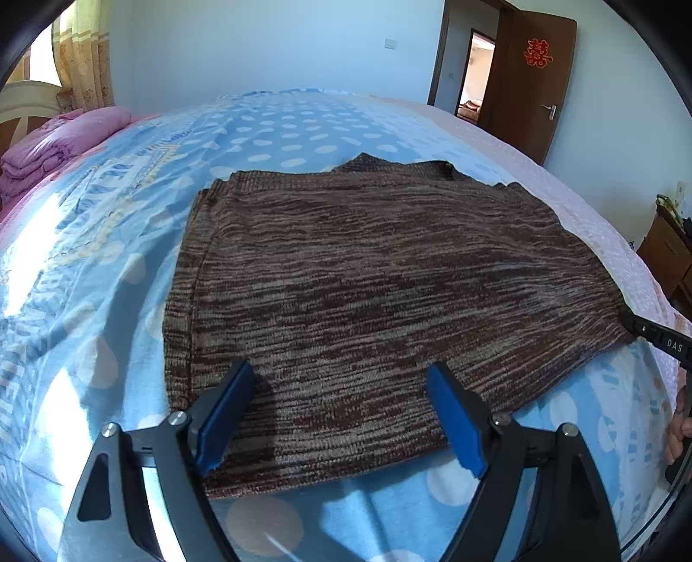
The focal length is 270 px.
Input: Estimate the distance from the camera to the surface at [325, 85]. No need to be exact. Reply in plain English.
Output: 1576 mm or so.
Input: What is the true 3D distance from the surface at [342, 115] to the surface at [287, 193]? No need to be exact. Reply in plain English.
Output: Roughly 425 mm in a straight line.
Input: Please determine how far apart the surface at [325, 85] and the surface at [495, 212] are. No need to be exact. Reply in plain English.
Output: roughly 2058 mm
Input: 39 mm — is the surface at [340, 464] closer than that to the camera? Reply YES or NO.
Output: NO
